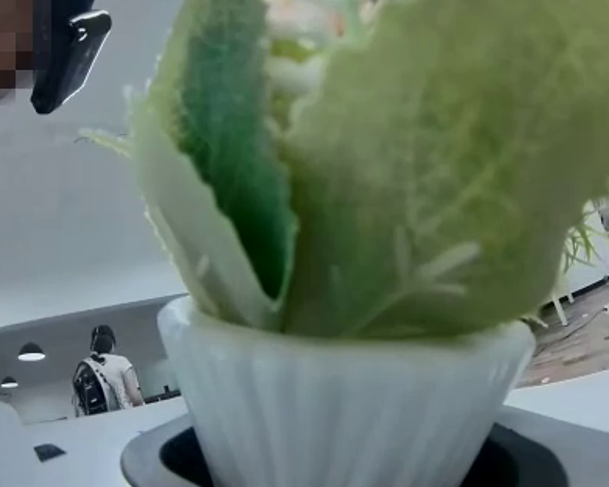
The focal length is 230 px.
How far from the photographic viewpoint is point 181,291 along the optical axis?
3.25 meters

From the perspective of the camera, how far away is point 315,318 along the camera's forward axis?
2.59 inches

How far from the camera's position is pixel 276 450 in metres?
0.05

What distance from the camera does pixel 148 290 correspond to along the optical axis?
310.2 centimetres

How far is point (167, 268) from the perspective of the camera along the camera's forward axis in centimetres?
327.3

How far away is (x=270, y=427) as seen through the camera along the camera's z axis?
0.05 m

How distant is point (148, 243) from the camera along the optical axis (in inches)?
128.89

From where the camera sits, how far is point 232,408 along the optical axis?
0.06 meters
